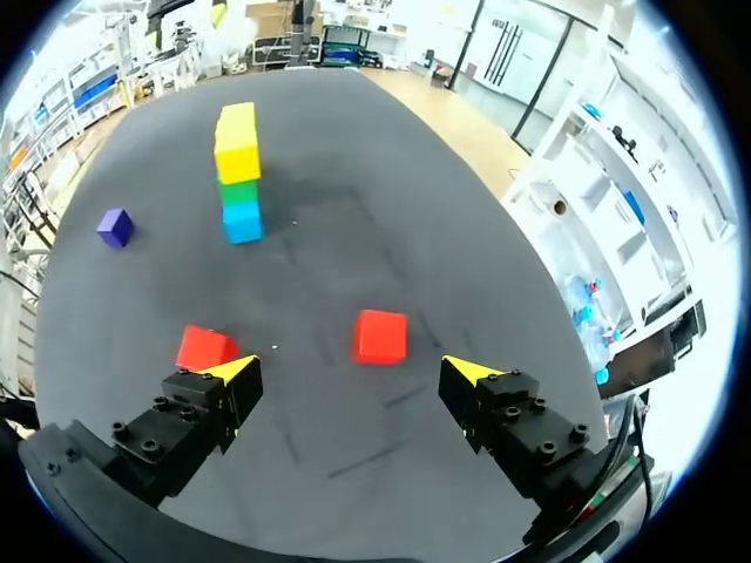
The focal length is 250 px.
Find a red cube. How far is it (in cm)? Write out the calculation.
Position in the image: (379, 343)
Edge pixels: (355, 335), (406, 340)
Span in the image = √((406 − 355)² + (340 − 335)²) = 51 px
True span ≈ 3.3 cm
Distance from the camera = focal length × true span ÷ span in the image = 250 × 3.3 ÷ 51 = 16.2 cm
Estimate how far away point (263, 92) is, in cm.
38.7
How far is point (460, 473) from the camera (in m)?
0.134
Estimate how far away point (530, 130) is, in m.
2.395
